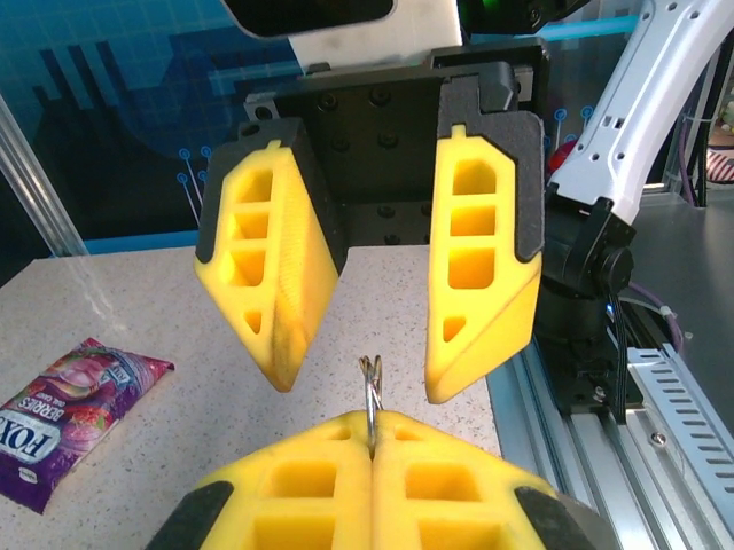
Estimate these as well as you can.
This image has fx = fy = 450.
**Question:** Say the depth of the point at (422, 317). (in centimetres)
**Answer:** It's 50.6 centimetres away.

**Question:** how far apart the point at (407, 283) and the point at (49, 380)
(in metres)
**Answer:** I get 0.401 metres.

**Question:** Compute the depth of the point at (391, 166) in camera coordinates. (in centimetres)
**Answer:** Looks like 14.7 centimetres.

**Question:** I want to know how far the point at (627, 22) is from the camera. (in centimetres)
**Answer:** Somewhere near 55.5 centimetres.

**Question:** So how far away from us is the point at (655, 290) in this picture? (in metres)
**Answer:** About 0.491 metres from the camera.

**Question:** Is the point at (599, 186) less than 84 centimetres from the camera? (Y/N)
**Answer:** Y

